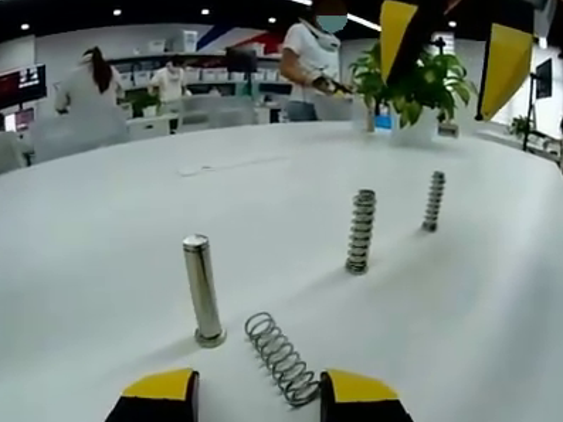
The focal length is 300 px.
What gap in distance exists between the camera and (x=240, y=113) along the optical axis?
2.566 m

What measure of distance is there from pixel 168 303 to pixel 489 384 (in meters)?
0.190

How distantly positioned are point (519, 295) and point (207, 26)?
6.192m

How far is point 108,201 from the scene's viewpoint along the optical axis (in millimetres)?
350

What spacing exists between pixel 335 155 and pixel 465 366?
0.535 m

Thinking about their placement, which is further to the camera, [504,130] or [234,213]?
[504,130]

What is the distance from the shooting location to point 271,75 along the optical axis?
547.3 centimetres

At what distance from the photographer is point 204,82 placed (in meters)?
4.741

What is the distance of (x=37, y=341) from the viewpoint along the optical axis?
0.121 m

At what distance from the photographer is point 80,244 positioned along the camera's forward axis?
238 mm

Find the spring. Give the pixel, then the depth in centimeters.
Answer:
[281, 356], 13.4 centimeters

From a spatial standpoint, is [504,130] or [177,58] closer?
[504,130]

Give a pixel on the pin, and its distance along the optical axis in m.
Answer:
(200, 289), 0.128 m

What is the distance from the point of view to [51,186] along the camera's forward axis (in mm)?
446

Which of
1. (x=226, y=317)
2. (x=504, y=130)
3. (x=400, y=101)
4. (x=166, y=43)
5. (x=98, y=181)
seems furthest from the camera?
(x=166, y=43)

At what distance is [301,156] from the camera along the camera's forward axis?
59.4 cm

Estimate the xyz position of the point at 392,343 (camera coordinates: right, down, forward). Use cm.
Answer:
(6.0, 6.9, 14.1)

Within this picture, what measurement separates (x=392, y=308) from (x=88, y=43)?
19.279 feet

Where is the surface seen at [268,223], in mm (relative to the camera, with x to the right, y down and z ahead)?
(-12, 11, 285)
